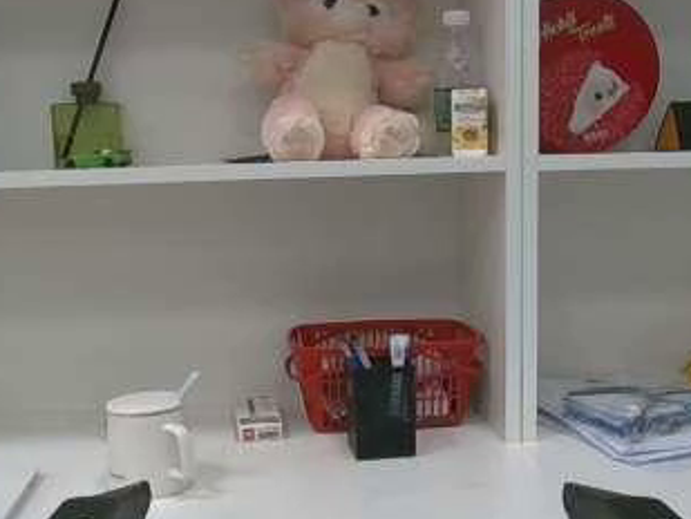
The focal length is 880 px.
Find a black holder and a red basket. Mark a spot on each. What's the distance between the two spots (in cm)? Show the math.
Black holder: pixel (379, 392), depth ≈ 100.5 cm
Red basket: pixel (448, 350), depth ≈ 110.2 cm
Difference across the image ≈ 10.4 cm
Depth difference = 110.2 - 100.5 = 9.7 cm
Straight-line distance = √(difference across the image² + depth difference²) = √(10.4² + 9.7²) = 14.2 cm
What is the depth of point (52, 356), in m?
1.244
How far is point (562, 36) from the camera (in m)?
1.154
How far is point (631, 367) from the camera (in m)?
1.307
